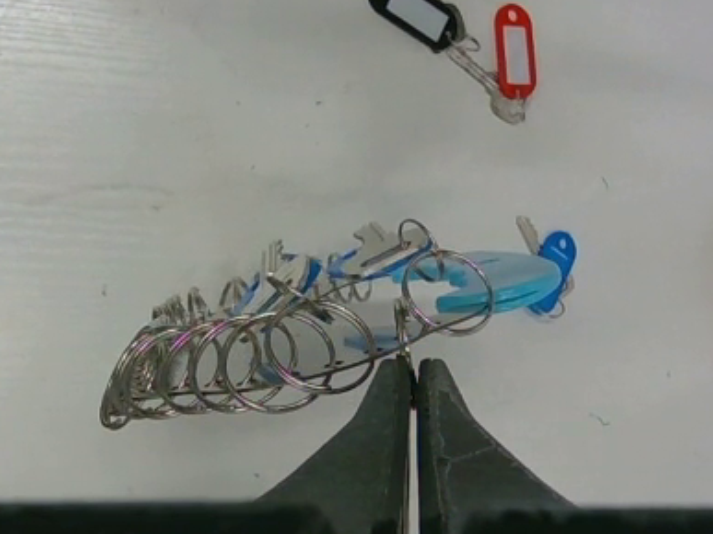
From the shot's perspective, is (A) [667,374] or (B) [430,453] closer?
(B) [430,453]

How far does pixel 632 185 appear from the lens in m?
0.403

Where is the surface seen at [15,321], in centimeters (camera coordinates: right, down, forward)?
(-13.2, 2.1, 29.1)

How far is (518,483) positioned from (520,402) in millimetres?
310

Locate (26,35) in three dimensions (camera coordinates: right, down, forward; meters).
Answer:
(-0.125, -0.088, 0.289)

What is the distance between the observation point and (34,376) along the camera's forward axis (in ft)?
0.965

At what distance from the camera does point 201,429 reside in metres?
0.319

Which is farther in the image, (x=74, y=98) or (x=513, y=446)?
(x=513, y=446)

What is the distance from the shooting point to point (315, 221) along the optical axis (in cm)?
33.4

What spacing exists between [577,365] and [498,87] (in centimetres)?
15.8

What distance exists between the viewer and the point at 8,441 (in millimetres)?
292

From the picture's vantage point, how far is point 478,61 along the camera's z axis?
1.185 feet

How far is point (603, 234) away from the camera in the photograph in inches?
15.60

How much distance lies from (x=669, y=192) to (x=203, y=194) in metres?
0.270

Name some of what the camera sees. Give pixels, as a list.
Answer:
- keyring (288,345)
- smooth light-blue plastic tag (481,286)

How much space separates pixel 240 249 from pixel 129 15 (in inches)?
4.10

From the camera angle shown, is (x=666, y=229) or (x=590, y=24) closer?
(x=590, y=24)

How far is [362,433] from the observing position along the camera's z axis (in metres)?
0.102
